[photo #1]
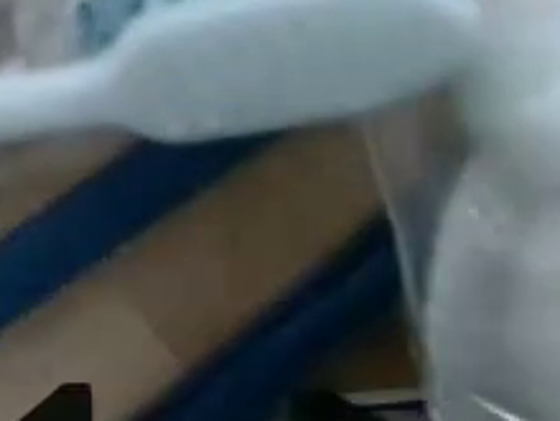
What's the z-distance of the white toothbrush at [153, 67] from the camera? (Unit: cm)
Roughly 7.5 centimeters
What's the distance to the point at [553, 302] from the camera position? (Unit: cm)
Roughly 8.5 centimeters
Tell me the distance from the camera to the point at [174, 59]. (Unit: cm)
Roughly 7.5 centimeters
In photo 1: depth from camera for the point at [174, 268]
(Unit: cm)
Roughly 11.7 centimeters
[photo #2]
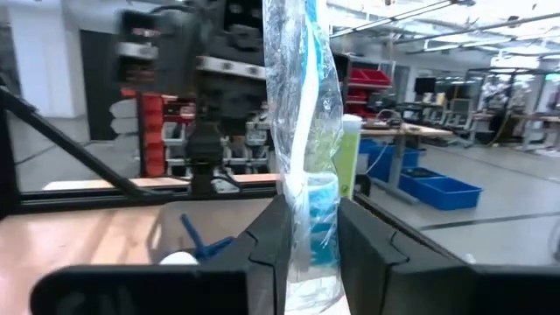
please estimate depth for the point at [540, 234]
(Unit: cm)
Roughly 244.2 centimeters
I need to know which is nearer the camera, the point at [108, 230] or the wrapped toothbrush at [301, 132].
The wrapped toothbrush at [301, 132]
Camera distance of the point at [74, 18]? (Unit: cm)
Roughly 386.9 centimeters
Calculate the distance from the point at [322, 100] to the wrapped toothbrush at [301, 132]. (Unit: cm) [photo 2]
Roughly 1.4 centimeters
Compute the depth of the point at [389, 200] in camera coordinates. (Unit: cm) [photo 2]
Roughly 298.8 centimeters
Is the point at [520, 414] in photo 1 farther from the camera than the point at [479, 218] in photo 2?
No
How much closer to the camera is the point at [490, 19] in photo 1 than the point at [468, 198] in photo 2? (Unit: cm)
275.8 centimeters
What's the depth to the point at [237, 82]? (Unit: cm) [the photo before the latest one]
Roughly 7.6 centimeters
